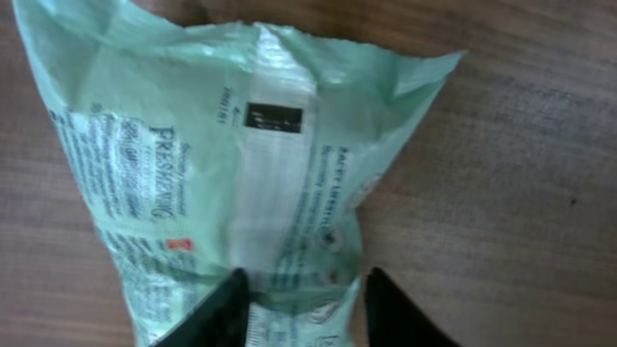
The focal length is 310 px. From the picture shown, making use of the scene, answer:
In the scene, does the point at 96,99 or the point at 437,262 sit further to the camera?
the point at 437,262

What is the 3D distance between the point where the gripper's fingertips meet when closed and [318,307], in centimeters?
0.8

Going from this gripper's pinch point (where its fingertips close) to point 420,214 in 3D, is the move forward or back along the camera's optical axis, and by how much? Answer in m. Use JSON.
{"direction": "forward", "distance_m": 0.017}

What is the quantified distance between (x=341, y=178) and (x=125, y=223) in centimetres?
5.9

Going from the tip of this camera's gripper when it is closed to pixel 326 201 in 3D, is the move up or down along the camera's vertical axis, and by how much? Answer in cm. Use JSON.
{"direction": "up", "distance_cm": 2.6}

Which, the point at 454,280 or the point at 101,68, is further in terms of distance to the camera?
the point at 454,280

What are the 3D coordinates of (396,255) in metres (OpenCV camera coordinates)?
(0.034, 0.032, 0.122)

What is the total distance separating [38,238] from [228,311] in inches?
3.35

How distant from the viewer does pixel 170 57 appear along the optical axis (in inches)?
2.90

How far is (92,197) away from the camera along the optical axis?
8.0 centimetres

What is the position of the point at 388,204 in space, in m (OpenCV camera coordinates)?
(0.027, 0.011, 0.110)

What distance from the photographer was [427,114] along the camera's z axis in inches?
3.73

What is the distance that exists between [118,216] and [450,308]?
13.6cm

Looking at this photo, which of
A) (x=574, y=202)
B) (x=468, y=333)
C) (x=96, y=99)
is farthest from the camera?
(x=468, y=333)

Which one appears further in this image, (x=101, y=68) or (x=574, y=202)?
(x=574, y=202)

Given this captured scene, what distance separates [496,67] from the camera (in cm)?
8.9

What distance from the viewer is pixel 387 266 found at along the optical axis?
4.88 inches

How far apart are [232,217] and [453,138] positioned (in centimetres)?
7.2

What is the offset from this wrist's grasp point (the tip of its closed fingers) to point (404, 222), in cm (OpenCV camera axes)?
(3.5, -1.6, 1.9)

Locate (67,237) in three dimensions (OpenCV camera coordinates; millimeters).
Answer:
(-85, 22, 109)

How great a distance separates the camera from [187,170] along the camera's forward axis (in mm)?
76

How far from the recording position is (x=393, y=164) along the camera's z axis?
102mm

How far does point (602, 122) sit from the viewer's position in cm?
9.9

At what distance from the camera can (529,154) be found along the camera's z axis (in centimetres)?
10.3

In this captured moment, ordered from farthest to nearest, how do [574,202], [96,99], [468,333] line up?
[468,333] → [574,202] → [96,99]

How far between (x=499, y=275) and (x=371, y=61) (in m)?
0.108

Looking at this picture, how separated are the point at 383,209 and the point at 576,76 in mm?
70
